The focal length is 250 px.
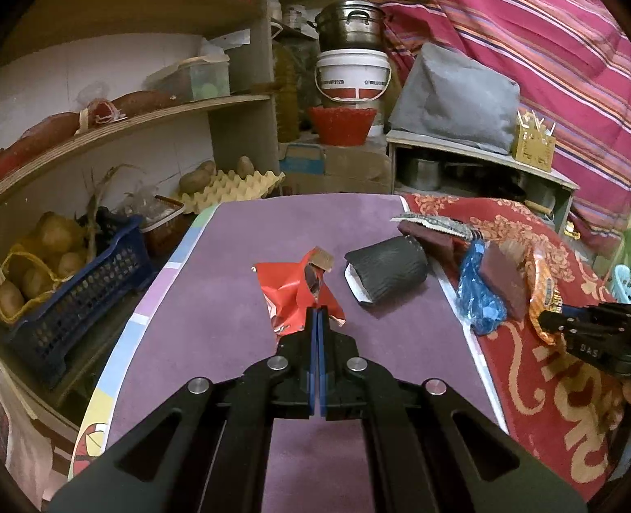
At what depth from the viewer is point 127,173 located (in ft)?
1.622

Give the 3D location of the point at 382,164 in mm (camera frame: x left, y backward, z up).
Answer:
(-187, -659, 257)

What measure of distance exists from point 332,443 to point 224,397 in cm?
11.8

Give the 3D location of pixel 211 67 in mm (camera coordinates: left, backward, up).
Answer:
(252, -440, 452)

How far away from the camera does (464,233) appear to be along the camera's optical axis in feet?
0.765

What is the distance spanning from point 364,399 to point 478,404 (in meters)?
0.158

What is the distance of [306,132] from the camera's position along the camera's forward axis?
95.3 cm

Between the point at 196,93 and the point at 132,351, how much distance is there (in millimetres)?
557

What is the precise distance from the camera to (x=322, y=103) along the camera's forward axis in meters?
0.873

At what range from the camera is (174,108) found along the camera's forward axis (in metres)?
0.350

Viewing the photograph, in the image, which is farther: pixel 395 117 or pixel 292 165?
pixel 395 117

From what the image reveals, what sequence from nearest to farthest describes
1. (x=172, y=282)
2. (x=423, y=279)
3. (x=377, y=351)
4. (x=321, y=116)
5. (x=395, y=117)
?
(x=377, y=351), (x=423, y=279), (x=172, y=282), (x=321, y=116), (x=395, y=117)

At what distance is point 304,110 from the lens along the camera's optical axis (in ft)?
3.067

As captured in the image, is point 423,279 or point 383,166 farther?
point 383,166

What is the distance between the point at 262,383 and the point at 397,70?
1.241m

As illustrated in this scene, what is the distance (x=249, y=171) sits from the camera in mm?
739

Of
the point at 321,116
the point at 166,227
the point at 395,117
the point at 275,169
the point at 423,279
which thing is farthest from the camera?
the point at 395,117

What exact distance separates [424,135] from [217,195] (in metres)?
0.759

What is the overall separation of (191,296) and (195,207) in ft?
1.374

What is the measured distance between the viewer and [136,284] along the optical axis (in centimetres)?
37.3

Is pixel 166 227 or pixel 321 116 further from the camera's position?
pixel 321 116

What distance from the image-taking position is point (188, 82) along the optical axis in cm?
42.4

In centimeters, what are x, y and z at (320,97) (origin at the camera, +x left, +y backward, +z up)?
(-2.0, -87.3, 64.0)
